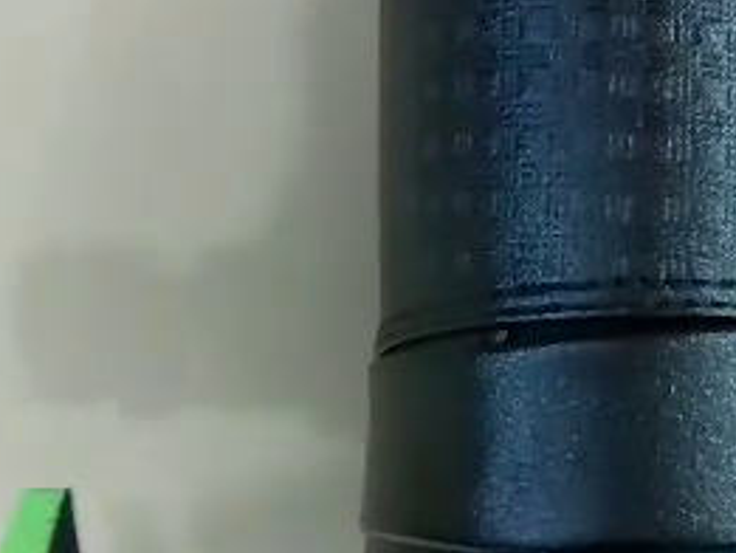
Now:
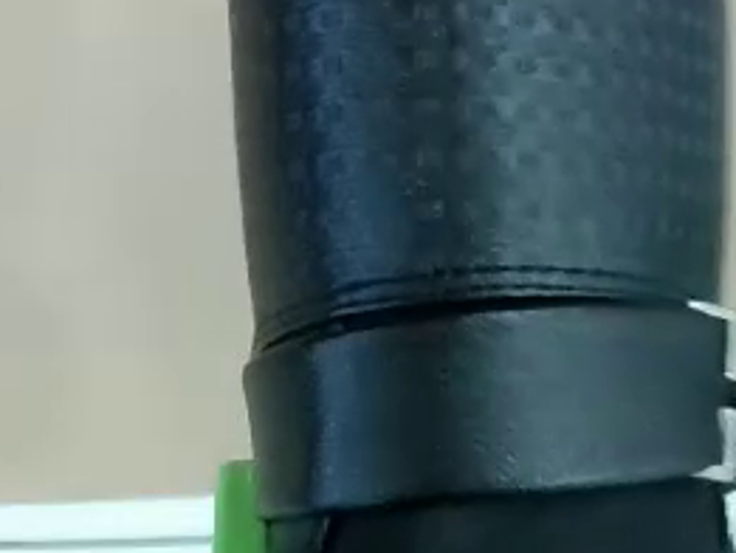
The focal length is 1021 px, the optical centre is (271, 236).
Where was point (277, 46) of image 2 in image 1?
on the gripper
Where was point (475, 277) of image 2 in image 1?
moved
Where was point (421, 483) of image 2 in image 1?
on the gripper
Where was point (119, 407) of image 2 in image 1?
out of view
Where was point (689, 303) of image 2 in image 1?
on the gripper
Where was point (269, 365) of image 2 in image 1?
on the gripper
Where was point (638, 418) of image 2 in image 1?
on the gripper
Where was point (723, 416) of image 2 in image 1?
on the gripper
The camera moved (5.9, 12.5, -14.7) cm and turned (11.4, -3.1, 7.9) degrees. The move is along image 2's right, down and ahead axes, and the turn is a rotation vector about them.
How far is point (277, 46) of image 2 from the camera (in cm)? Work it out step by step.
Match in image 1: it moves with the camera, so can't triangulate
Depth by eye ≈ 11.5 cm
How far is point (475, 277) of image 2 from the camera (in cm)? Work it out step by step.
Match in image 1: it moved, so can't triangulate
Depth by eye ≈ 10.3 cm
